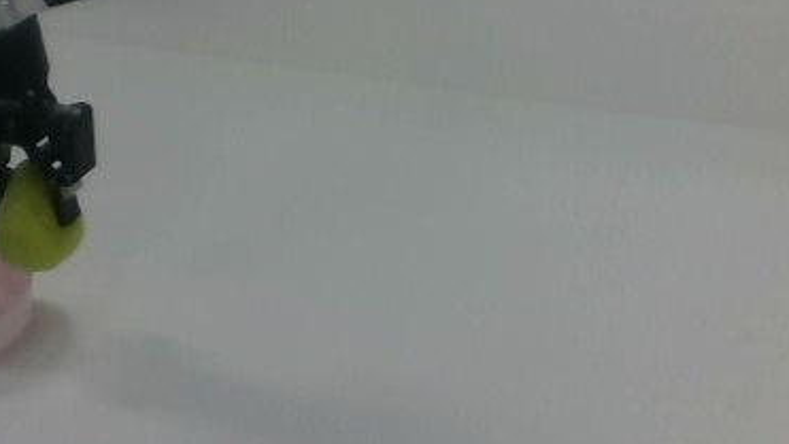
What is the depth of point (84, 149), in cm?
100.5
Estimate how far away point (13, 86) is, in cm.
96.7
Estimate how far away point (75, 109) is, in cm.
98.0
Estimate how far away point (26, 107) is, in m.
0.986
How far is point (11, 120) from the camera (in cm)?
98.8
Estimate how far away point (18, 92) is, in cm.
97.0
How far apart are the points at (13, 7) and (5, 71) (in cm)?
5.1
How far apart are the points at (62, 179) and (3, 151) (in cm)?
7.3
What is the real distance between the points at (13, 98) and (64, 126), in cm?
4.9
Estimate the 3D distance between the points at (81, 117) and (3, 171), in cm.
11.2
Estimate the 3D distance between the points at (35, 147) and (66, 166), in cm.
2.9
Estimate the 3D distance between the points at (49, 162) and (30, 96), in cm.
5.7
